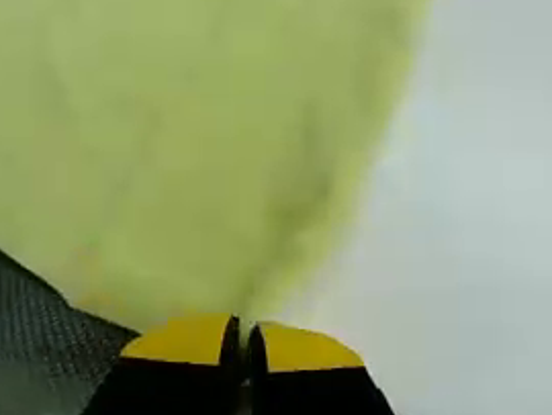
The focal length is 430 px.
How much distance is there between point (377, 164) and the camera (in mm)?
134

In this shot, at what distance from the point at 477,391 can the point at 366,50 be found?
0.121 meters

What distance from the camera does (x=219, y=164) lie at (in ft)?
0.456

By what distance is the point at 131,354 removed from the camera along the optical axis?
0.304 ft

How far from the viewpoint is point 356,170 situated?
13.4cm

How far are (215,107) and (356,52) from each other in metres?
0.053

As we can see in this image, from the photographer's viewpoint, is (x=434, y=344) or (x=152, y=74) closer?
(x=434, y=344)

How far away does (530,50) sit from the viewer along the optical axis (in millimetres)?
134

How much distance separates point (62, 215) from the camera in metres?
0.142

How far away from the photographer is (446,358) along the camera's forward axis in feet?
0.402

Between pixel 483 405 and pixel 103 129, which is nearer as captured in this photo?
pixel 483 405

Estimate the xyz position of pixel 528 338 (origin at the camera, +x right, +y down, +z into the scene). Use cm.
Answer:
(8.2, 4.6, 12.0)

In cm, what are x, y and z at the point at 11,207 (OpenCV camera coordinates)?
(-10.1, 0.4, 14.5)

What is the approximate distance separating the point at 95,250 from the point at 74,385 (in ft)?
0.171

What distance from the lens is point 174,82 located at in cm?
14.6

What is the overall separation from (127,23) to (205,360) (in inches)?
5.12

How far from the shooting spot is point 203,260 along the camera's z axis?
0.134m

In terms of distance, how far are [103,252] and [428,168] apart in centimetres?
11.0

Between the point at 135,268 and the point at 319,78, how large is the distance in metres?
0.088

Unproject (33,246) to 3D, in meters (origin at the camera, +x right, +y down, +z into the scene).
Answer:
(-0.088, 0.018, 0.141)
